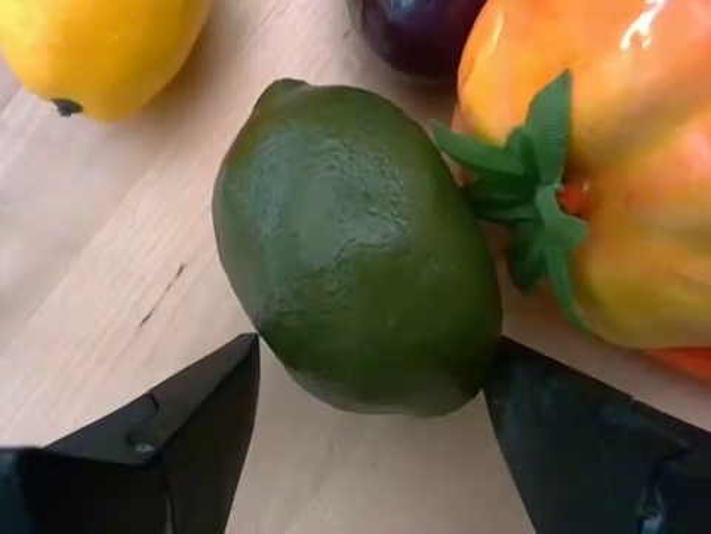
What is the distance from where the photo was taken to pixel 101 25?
91 mm

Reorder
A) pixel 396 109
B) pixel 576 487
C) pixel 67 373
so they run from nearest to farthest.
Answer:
pixel 576 487 → pixel 396 109 → pixel 67 373

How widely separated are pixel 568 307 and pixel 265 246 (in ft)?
0.178

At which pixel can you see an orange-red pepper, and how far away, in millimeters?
(642, 165), 72 millimeters

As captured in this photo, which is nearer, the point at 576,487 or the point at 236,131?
the point at 576,487

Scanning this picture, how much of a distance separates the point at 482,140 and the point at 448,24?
32mm

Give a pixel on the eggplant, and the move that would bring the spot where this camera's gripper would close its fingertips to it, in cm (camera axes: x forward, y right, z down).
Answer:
[419, 34], offset (-0.5, 1.4, -7.0)

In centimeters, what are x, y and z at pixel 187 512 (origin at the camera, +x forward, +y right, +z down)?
(6.4, -2.3, 3.4)

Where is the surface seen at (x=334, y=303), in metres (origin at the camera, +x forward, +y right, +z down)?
(0.081, -0.004, 0.006)

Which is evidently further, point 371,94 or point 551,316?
point 551,316

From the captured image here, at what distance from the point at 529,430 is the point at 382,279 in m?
0.032

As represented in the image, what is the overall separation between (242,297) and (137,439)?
4.1cm

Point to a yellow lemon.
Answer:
(94, 49)

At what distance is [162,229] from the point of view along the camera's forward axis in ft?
0.421

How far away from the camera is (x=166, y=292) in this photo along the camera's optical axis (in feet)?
0.418

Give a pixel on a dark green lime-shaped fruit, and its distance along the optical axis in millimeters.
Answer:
(356, 251), 79 millimeters

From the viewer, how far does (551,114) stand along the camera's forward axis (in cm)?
7.6

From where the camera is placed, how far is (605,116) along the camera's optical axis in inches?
2.81

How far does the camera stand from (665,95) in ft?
0.221

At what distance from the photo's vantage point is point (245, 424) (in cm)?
9.3

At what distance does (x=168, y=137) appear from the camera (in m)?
0.130
